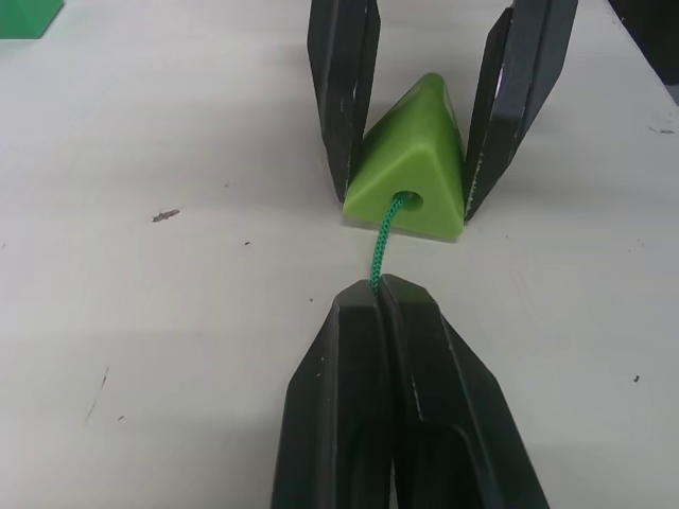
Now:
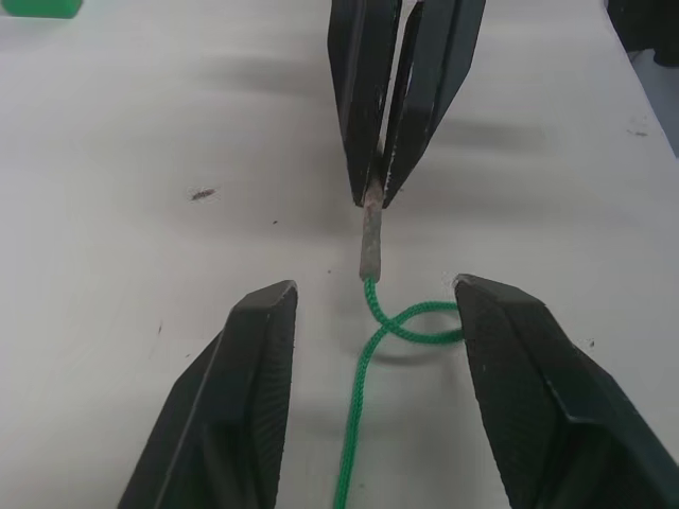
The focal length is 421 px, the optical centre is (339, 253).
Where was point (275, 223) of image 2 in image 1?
[246, 245]
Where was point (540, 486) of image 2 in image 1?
on the gripper
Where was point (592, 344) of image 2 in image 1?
[641, 381]
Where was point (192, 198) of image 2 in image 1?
[152, 221]
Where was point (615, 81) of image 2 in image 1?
[631, 77]
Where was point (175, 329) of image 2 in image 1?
[120, 377]
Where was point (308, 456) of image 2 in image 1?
out of view
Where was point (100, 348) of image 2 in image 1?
[24, 404]
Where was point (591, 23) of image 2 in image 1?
[597, 21]
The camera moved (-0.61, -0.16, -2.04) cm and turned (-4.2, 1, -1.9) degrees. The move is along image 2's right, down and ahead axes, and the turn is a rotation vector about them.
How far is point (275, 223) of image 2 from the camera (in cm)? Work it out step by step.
Match in image 1: (246, 245)
Lens distortion: small
With the camera's turn undone = (246, 245) rotated by (4.2, -1, 1.9) degrees = (239, 211)
Disparity in x = 239 - 275 = -36 px
Pixels from centre = 239 - 339 = -100 px
Depth = (focal length * move right - pixels from centre * move ahead) / disparity = (421 * (-0.61) - (-100) * (-2.04)) / (-36) = (-256.81 - 204) / (-36) = -460.81 / (-36) = 12.8 cm
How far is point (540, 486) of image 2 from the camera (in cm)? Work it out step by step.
Match in image 1: it moves with the camera, so can't triangulate
Estimated depth ~ 6.2 cm
